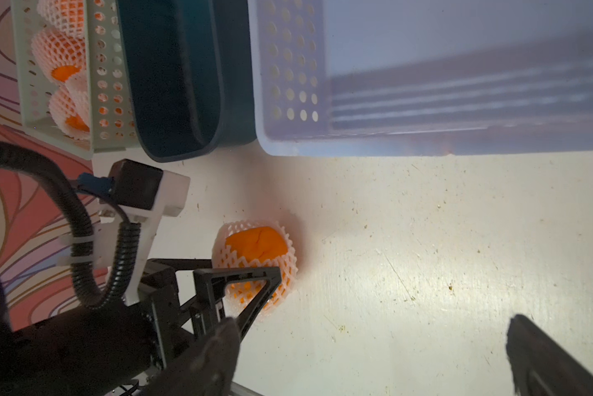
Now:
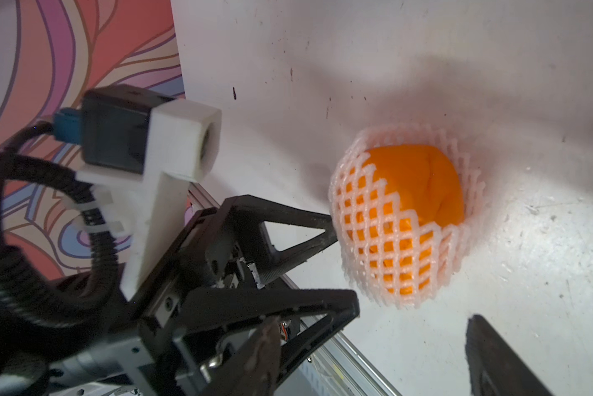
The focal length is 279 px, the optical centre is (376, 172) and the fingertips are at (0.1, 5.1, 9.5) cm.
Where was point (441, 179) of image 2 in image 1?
[265, 240]
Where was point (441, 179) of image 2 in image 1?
[265, 240]
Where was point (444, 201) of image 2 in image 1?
[266, 250]
